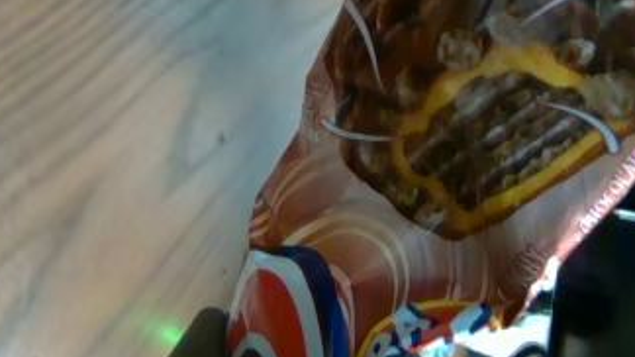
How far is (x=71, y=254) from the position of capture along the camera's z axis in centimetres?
20.1

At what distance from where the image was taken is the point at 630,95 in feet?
0.237

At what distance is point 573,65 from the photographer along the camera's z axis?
2.86 inches

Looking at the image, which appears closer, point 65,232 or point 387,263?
point 387,263

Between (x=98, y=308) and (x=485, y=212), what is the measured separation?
18.3cm

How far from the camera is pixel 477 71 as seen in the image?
0.244 feet

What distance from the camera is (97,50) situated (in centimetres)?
18.2

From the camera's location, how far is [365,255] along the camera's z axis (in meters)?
0.076

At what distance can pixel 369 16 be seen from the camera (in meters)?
0.078

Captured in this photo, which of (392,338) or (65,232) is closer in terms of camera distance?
(392,338)

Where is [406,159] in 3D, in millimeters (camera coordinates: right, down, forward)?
(11, -2, 77)

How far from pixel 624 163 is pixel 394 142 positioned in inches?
1.02

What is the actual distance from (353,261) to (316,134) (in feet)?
0.054

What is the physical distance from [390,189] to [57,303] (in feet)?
0.520

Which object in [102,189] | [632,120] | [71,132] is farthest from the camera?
[102,189]

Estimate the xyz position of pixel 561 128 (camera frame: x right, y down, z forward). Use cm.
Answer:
(2.8, -0.6, 7.4)

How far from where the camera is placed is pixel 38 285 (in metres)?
0.189

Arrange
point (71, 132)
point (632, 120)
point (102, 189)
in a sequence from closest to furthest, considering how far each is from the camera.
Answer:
point (632, 120) → point (71, 132) → point (102, 189)

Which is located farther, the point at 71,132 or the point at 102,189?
the point at 102,189

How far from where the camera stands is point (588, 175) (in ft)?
0.242

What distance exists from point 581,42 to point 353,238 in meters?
0.034

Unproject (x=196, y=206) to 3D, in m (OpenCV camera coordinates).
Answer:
(-0.053, 0.012, 0.277)

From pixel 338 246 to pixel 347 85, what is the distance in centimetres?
2.0
